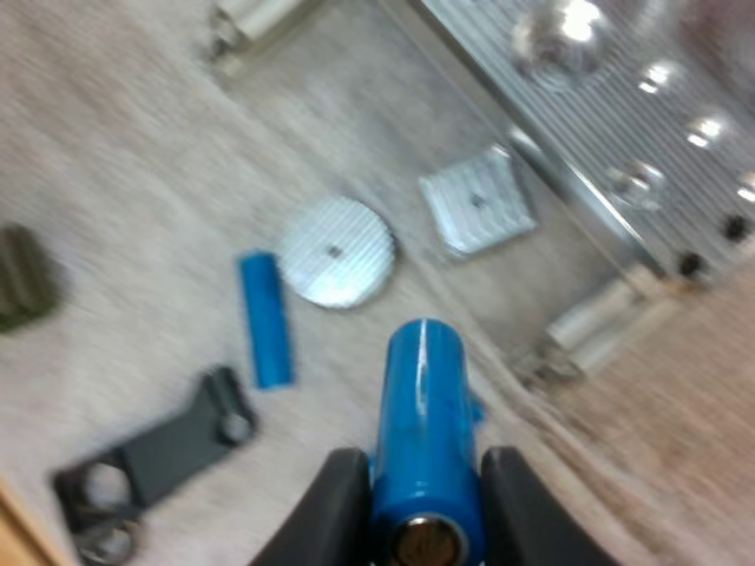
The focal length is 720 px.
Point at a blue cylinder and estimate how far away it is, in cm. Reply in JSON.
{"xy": [426, 468], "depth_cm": 10.0}
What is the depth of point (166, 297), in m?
0.35
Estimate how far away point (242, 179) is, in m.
0.35
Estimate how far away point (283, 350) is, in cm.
33.0
